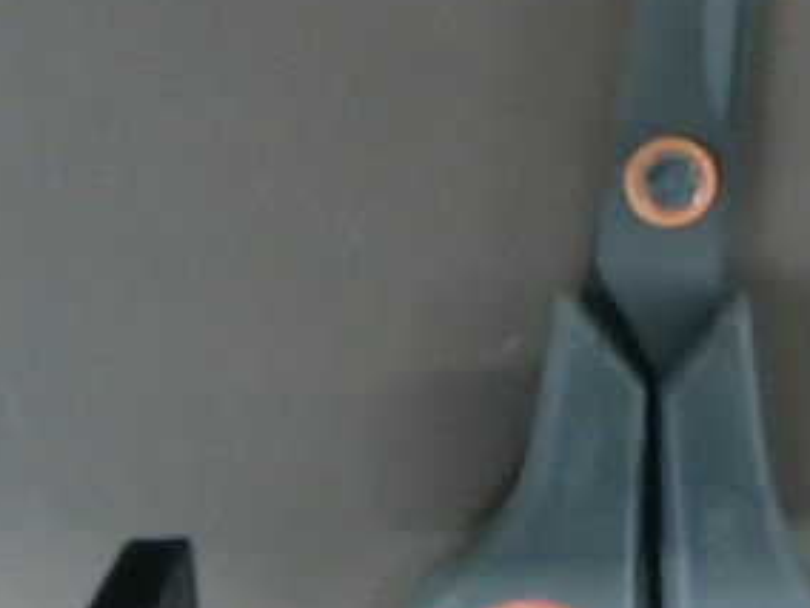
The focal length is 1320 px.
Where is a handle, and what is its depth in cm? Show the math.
Position in the image: (551, 560)
Edge pixels: (423, 586), (640, 586)
Span in pixels = 640 - 423 = 217 px
Real span ≈ 2.8 cm
Depth = focal length * real span / span in pixels = 1320 * 2.8 / 217 = 17.0 cm
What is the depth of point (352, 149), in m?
0.17
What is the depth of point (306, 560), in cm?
17.6
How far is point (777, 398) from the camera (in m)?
0.17
